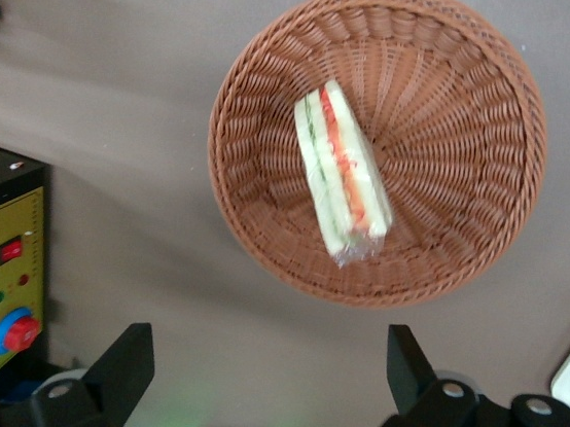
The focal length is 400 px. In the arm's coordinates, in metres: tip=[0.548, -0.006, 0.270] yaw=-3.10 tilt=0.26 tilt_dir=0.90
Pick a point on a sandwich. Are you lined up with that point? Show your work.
Sandwich: at (341, 171)
Spot straight below the gripper: (321, 194)
Offset right in the image ≈ 0.014 m
Offset up in the image ≈ 0.017 m
Image right, in the arm's axes = (cos(yaw), sin(yaw)) = (cos(-3.10), sin(-3.10)) = (-0.999, -0.042)
Image up, in the arm's axes = (-sin(yaw), cos(yaw)) = (0.042, -0.999)
Move = offset right × image right + offset up × image up = 0.014 × (-0.999, -0.042) + 0.017 × (0.042, -0.999) = (-0.013, -0.018) m
New position = tip + move = (0.548, -0.006) + (-0.013, -0.018) = (0.535, -0.024) m
Distance to move = √((-0.013)² + (-0.018)²) = 0.022 m
Lined up (within 0.02 m)? 0.022 ≥ 0.02, so no
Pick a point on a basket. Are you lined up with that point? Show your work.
Basket: at (466, 83)
Spot straight below the gripper: (321, 194)
Offset right in the image ≈ 0.118 m
Offset up in the image ≈ 0.079 m
Image right, in the arm's axes = (cos(yaw), sin(yaw)) = (cos(-3.10), sin(-3.10)) = (-0.999, -0.042)
Image up, in the arm's axes = (-sin(yaw), cos(yaw)) = (0.042, -0.999)
Move = offset right × image right + offset up × image up = 0.118 × (-0.999, -0.042) + 0.079 × (0.042, -0.999) = (-0.115, -0.084) m
New position = tip + move = (0.548, -0.006) + (-0.115, -0.084) = (0.433, -0.090) m
Distance to move = √((-0.115)² + (-0.084)²) = 0.142 m
Lined up (within 0.02 m)? 0.142 ≥ 0.02, so no
